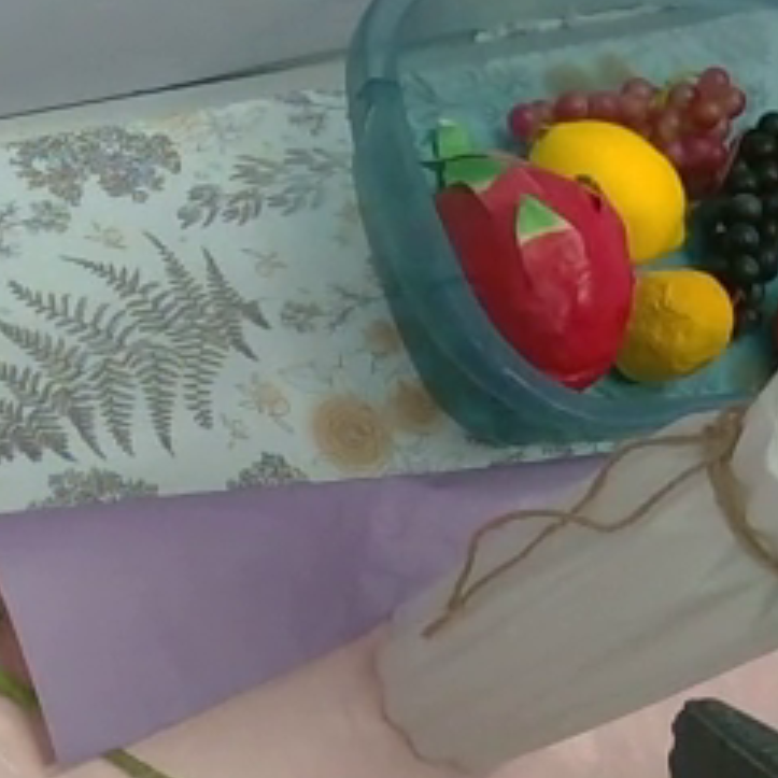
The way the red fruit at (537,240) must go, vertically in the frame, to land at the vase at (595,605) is down.
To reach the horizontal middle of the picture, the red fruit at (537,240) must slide left.
